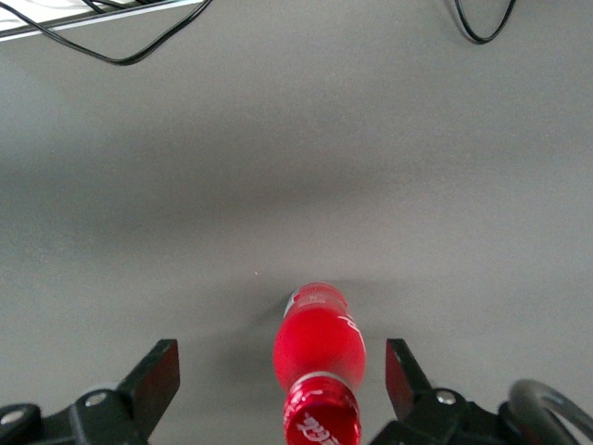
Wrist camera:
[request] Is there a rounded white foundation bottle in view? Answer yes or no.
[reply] no
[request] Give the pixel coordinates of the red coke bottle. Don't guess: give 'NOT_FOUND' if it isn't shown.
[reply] (320,345)
